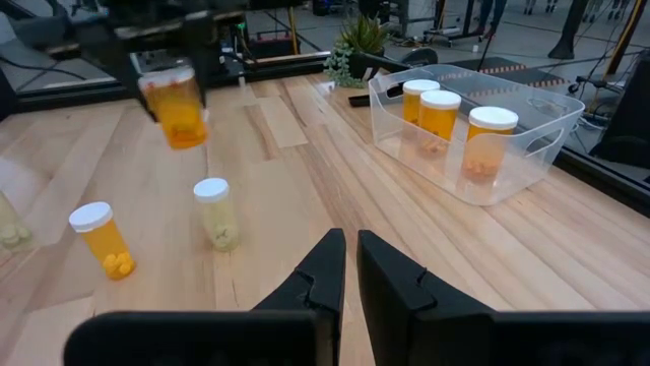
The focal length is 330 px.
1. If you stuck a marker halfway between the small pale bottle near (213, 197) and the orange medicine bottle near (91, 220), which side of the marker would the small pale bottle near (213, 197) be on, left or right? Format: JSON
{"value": "right"}
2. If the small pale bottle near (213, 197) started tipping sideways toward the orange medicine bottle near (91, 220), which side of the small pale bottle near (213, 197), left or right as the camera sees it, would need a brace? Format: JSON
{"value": "left"}
